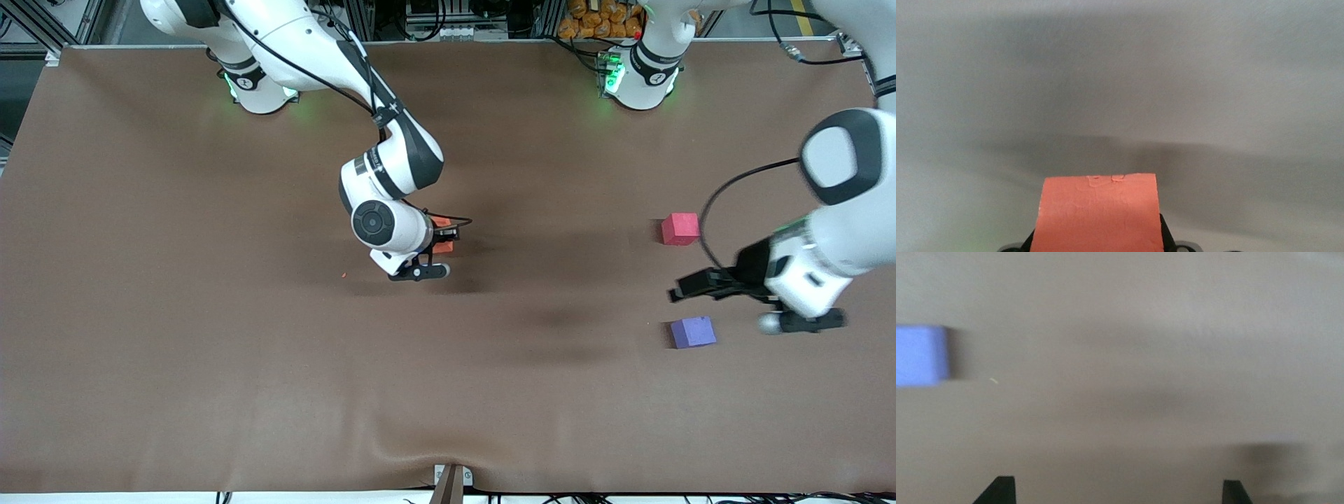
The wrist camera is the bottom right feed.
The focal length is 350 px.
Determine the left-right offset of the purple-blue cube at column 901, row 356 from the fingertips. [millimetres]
225 millimeters left
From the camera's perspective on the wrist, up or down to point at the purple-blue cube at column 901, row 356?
Up
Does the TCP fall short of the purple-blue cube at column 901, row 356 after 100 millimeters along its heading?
Yes
